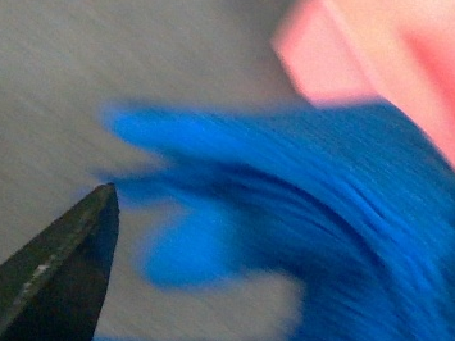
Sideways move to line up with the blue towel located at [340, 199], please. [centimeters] 0.8 cm to the right, roughly.
